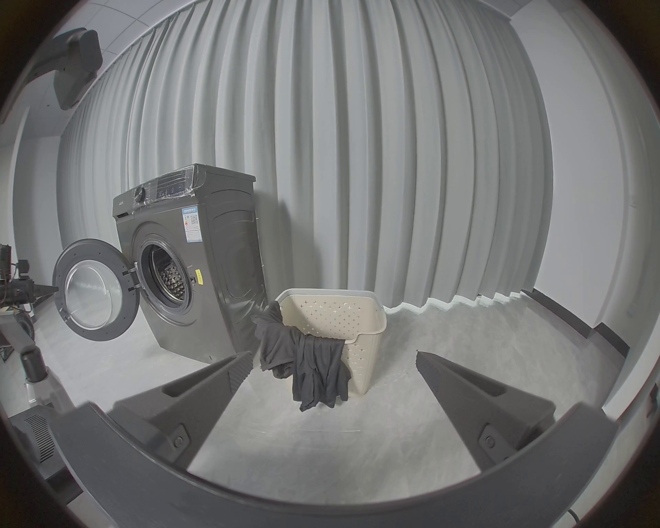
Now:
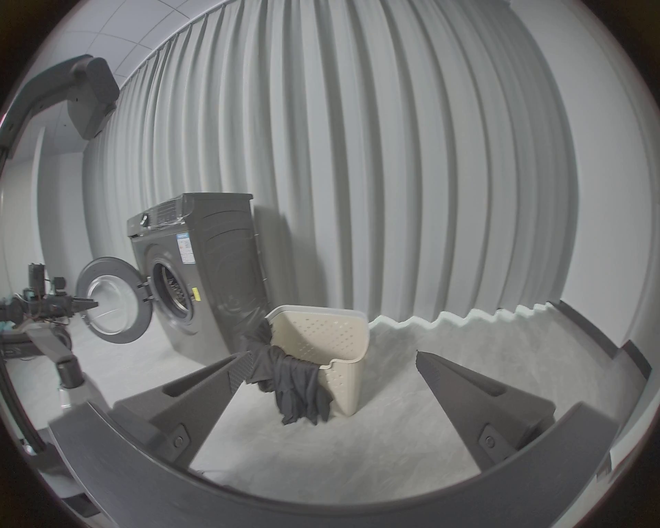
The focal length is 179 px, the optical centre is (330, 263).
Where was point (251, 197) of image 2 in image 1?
[254, 179]
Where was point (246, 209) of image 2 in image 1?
[250, 191]
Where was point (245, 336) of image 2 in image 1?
[261, 318]
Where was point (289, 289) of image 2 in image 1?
[284, 277]
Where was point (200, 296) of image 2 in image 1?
[204, 278]
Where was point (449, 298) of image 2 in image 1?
[434, 285]
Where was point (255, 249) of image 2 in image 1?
[255, 233]
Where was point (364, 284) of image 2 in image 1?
[360, 271]
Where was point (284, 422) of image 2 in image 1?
[302, 408]
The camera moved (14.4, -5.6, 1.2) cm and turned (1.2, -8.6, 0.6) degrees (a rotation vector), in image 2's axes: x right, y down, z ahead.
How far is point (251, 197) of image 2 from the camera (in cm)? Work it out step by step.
Match in image 1: (254, 179)
Lens distortion: too large to triangulate
Depth ≈ 82.9 cm
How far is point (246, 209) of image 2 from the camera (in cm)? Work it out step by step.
Match in image 1: (250, 191)
Lens distortion: too large to triangulate
Depth ≈ 80.3 cm
